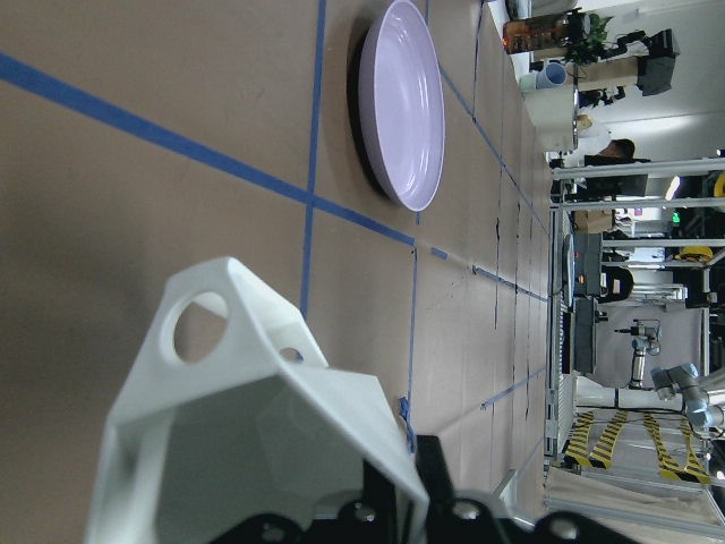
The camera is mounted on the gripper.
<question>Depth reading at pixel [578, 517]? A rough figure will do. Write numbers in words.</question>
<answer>one hundred seven millimetres</answer>
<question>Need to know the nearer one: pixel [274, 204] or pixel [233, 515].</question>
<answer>pixel [233, 515]</answer>
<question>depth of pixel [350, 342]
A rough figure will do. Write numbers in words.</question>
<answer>four hundred fifty-seven millimetres</answer>
